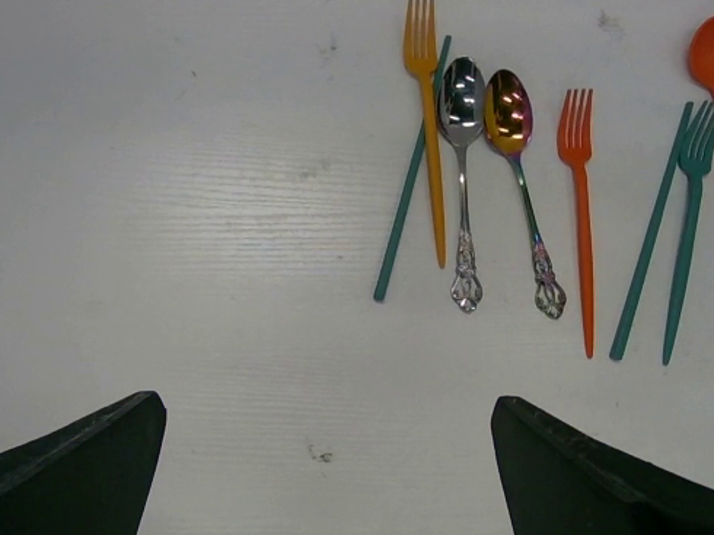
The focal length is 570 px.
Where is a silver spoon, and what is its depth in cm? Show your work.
Position in the image: (462, 83)
Edge pixels: (459, 306), (461, 57)
Size in the image = √((461 − 459)² + (306 − 57)²) = 249 px
Physical size ≈ 15.9 cm
Distance from the camera = focal length × physical size ÷ size in the image = 570 × 15.9 ÷ 249 = 36.4 cm
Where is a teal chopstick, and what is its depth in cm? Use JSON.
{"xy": [446, 44], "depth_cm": 38.2}
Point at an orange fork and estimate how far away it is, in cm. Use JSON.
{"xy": [579, 99], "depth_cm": 38.2}
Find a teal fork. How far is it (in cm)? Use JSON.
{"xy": [695, 158], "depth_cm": 38.3}
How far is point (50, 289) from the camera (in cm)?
36.5
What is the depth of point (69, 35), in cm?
37.4
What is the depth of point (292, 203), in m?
0.37
